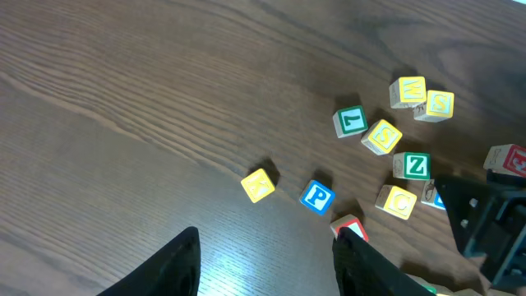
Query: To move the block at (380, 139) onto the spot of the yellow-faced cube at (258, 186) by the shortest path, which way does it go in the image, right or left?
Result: left
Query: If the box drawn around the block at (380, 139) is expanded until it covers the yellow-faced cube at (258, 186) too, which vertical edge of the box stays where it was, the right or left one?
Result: right
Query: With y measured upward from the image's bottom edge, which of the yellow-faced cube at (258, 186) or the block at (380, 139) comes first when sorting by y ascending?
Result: the yellow-faced cube
